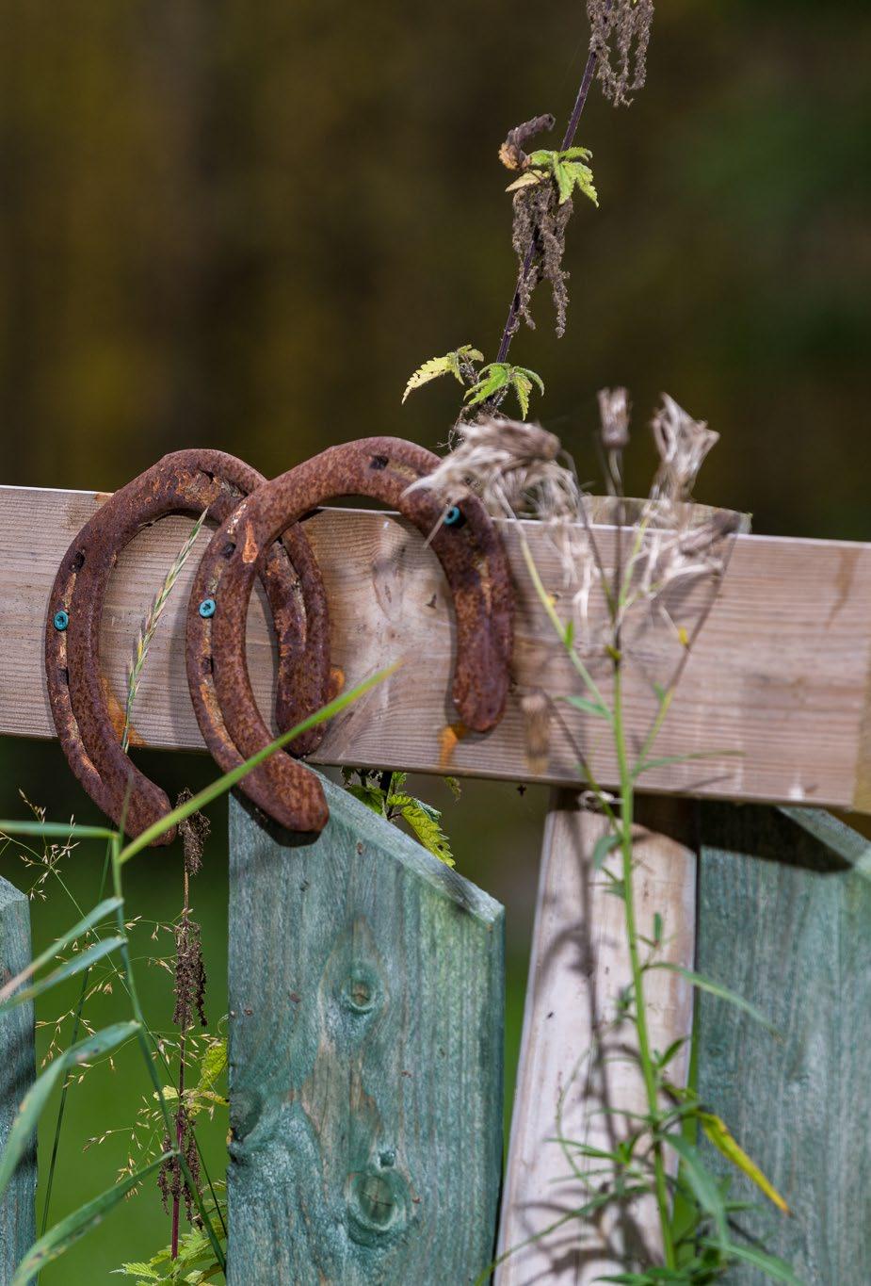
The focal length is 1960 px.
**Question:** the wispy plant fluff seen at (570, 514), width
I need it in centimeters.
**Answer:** 10.6

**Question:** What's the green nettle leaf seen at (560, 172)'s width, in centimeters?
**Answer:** 2.5

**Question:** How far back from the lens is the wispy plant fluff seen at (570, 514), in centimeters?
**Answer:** 73.9

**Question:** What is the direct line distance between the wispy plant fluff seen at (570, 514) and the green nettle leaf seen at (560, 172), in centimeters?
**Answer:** 20.4

